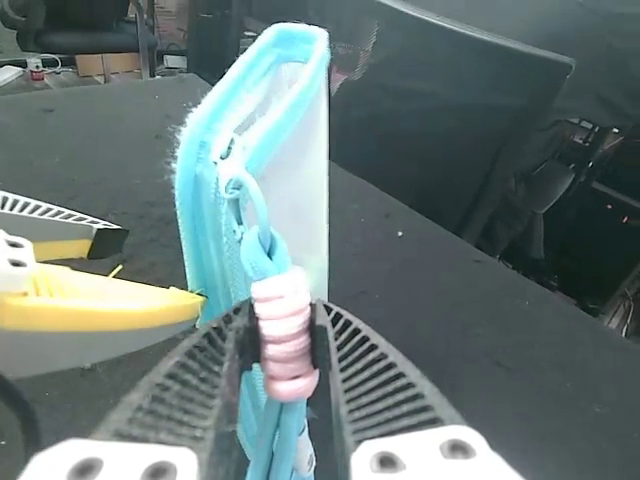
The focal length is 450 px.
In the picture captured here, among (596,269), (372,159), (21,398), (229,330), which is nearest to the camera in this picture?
(229,330)

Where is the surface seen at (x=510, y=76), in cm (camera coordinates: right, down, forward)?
(26.0, -21.0, 60.2)

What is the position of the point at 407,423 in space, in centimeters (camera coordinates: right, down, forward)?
(1.7, 3.5, 8.4)

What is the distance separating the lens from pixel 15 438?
250mm

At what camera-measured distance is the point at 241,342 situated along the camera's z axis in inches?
4.44

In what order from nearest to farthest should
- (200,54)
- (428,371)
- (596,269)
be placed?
(428,371) → (596,269) → (200,54)

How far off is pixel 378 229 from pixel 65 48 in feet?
5.492

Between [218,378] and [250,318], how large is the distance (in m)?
0.027

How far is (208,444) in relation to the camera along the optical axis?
79 mm

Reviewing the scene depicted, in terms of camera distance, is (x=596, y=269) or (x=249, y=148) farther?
(x=596, y=269)

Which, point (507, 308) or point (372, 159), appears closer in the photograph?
point (507, 308)

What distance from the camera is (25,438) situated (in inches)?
9.90

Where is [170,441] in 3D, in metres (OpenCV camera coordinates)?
(-0.025, 0.036, 0.079)

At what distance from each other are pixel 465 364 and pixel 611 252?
1215mm

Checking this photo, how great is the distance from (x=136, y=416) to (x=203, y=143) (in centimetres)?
9.8

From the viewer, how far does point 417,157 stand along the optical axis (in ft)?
2.380

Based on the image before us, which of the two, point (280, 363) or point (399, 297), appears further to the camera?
point (399, 297)

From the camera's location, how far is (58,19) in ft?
5.203

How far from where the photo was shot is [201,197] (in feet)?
0.527

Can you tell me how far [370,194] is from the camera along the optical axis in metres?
0.529

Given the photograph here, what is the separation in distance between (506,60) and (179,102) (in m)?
0.437

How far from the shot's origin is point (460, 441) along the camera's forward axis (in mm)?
79

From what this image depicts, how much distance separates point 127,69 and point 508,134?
194.1cm
